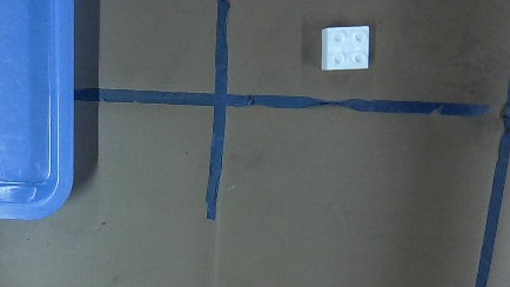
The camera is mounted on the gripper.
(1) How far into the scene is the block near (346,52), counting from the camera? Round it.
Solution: Close to 16 in.
